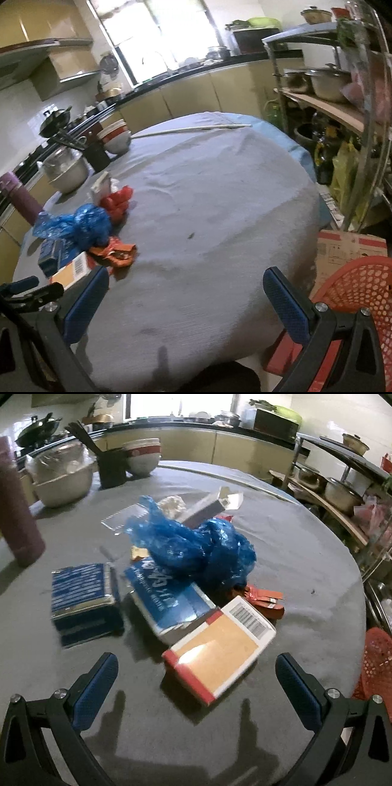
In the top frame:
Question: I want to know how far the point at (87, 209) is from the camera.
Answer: The point at (87, 209) sits about 0.246 metres away.

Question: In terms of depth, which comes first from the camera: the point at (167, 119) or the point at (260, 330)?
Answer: Looks like the point at (260, 330).

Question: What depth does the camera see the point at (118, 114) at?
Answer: I'd estimate 1.446 metres.

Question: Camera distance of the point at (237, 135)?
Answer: The depth is 0.418 metres.

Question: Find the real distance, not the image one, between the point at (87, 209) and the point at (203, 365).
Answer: Around 0.257 metres, point to point.

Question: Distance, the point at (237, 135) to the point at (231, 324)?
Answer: It's about 0.388 metres.

